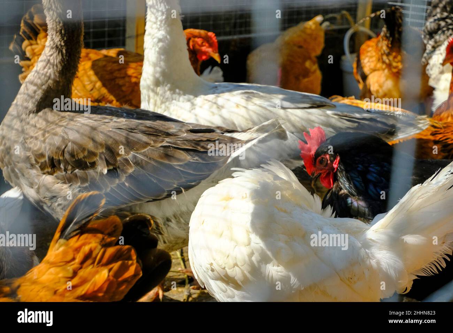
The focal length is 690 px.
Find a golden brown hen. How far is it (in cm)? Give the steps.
Pixel: (104, 64)
Opposite edges: (9, 47), (220, 60)
Size in the image = √((220 − 9)² + (60 − 47)²) = 211 px
Real size ≈ 42.0 cm
Depth = focal length × real size ÷ size in the image = 690 × 42.0 ÷ 211 = 137.3 cm
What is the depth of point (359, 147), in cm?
111.7
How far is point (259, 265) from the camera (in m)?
0.95
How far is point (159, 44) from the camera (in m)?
1.24
